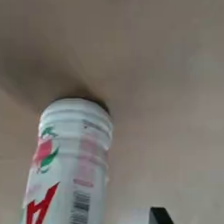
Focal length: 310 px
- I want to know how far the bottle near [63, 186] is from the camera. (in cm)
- 21.8 cm
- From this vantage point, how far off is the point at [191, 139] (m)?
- 0.312 m
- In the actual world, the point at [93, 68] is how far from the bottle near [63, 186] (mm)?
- 90 mm
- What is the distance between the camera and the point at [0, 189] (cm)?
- 47.2 cm
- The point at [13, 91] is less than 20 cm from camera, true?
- no
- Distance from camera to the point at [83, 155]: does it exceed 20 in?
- no
